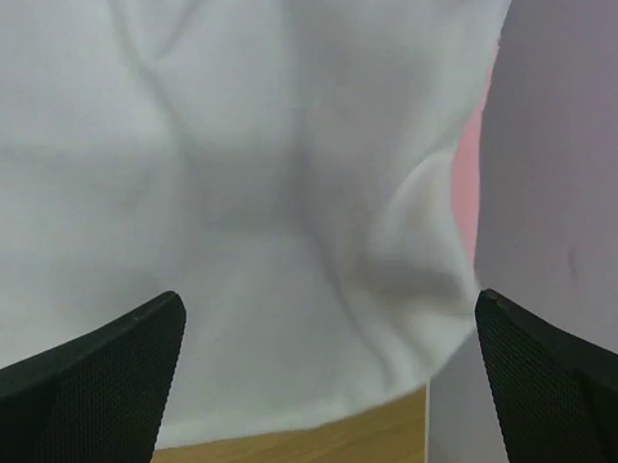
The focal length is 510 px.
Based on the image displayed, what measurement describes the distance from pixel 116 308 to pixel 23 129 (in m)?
0.069

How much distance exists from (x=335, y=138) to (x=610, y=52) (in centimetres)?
14.5

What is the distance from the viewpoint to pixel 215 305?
0.208 m

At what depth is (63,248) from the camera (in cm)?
18.0

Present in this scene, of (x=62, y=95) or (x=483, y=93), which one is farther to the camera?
(x=483, y=93)

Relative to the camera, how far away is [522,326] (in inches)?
4.27

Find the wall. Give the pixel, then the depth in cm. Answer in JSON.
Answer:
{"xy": [614, 180], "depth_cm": 23.9}

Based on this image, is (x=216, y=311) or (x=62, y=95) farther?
(x=216, y=311)

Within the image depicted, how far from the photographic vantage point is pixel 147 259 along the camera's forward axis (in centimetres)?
19.1

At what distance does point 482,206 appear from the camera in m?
0.318

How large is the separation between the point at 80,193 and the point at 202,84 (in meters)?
0.057

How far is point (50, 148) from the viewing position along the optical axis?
17.1 cm

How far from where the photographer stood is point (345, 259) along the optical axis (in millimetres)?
230

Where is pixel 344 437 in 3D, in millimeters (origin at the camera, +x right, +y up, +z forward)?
(23, -135, 327)

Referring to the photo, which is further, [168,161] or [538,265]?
[538,265]

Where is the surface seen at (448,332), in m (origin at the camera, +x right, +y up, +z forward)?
(0.075, -0.054, 0.267)

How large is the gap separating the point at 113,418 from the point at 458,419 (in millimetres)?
311

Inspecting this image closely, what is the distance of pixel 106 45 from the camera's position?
0.169 metres
